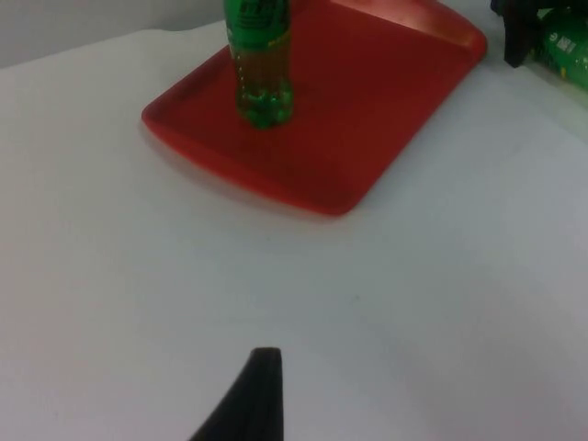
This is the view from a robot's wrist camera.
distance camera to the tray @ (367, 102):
62.2cm
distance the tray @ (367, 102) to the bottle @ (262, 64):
14.1cm
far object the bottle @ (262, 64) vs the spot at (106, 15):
The spot at (106, 15)
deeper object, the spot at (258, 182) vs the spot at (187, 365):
The spot at (258, 182)
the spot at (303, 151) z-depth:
57.2cm
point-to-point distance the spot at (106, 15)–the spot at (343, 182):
37.9cm
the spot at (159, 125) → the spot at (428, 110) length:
28.2cm
